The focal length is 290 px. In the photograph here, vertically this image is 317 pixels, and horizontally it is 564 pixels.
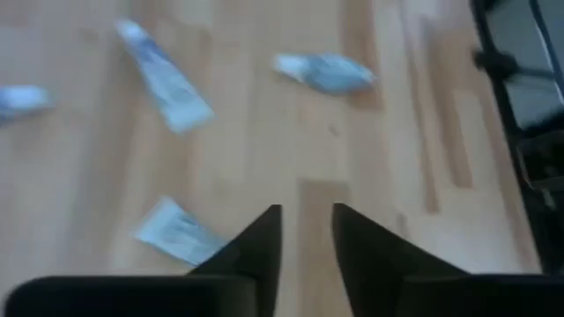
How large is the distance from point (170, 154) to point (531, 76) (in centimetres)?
41.3

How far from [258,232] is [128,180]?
17.8 cm

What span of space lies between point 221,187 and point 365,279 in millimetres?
171

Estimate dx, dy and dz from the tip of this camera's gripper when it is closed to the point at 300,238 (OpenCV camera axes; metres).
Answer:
(0.003, 0.042, 0.119)

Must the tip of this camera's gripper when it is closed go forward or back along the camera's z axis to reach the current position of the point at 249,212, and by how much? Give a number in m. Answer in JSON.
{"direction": "forward", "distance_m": 0.118}

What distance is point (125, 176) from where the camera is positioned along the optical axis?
0.716ft

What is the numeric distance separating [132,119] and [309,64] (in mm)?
159

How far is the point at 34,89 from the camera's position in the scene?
0.21 meters

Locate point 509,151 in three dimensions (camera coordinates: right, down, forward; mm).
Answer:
(239, -10, 299)

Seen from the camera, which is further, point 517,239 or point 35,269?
point 517,239

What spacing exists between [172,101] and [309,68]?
0.403 ft

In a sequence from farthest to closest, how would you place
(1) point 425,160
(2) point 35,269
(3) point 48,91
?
(1) point 425,160
(3) point 48,91
(2) point 35,269

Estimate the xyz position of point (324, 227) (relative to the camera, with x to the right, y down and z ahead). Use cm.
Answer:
(3.3, 5.4, 23.5)

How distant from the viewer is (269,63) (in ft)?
0.90

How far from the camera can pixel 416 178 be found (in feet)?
0.87

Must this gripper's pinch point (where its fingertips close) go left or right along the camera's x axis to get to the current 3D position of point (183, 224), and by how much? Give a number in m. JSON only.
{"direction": "left", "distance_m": 0.082}

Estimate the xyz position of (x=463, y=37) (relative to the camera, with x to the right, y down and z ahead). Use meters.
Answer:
(0.217, -0.150, 0.340)

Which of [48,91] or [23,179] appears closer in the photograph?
[23,179]

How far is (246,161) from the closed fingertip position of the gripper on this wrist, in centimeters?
13.8

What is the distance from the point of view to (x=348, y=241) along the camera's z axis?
0.09m

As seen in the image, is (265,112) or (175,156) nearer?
(175,156)

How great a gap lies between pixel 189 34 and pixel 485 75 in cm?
32.7

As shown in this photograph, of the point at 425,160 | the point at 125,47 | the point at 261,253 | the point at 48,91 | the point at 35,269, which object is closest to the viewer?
the point at 261,253

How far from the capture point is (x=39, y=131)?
216 millimetres

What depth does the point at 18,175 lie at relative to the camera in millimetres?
204

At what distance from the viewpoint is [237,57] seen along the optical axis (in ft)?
0.89

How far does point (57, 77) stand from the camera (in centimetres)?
23.2
